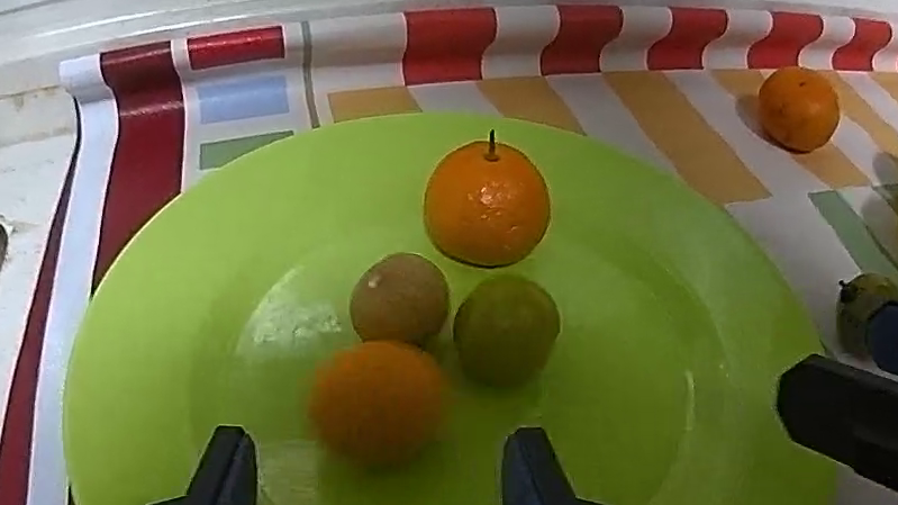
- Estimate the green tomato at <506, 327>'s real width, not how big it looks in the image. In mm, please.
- ~28 millimetres
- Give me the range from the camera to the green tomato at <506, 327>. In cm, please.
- ~18.2 centimetres
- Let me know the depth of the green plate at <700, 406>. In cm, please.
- ~18.1 centimetres
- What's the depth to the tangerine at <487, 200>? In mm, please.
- ~208 millimetres
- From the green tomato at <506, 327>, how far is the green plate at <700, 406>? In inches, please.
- ~2.5 inches
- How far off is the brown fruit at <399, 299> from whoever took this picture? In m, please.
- ~0.187 metres
